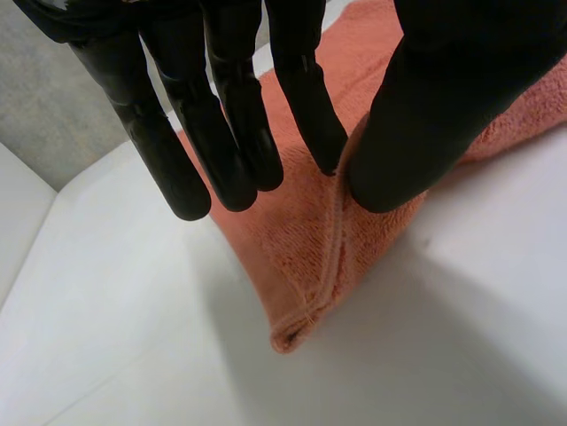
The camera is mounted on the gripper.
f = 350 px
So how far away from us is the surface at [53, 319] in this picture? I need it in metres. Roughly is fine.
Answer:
0.27m
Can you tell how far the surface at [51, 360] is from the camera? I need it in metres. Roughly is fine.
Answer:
0.23m
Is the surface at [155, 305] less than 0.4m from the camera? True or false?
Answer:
true
